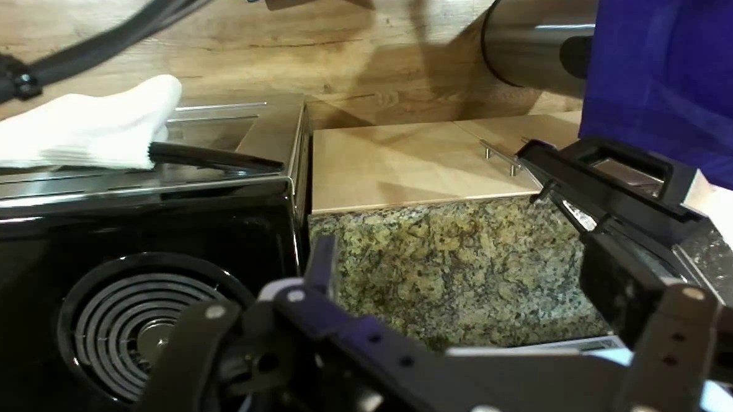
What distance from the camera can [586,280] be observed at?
0.16 m

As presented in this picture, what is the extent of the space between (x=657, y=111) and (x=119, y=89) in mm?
1248

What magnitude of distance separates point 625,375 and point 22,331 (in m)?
0.61

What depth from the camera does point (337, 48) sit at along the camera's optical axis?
49.76 inches

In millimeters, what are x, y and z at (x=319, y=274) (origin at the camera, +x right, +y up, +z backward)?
(-13, -19, -129)

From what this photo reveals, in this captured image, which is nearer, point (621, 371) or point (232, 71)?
point (621, 371)

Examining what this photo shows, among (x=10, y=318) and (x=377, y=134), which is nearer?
(x=10, y=318)

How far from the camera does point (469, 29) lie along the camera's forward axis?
4.228 feet

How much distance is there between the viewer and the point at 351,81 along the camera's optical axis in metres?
1.30

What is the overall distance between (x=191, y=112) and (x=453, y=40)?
73.6 centimetres

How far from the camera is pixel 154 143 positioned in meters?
0.54

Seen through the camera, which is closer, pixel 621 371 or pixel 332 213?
pixel 621 371

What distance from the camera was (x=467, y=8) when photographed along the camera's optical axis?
4.159ft

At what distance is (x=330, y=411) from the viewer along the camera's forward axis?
0.326ft

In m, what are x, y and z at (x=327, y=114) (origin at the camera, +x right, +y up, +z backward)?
(-0.112, 0.266, -1.324)

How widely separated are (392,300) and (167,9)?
1.428 ft

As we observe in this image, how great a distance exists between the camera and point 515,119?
1228 millimetres

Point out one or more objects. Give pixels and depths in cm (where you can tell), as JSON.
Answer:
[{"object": "stove", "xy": [146, 320], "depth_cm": 52.6}, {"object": "open door", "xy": [629, 196]}]
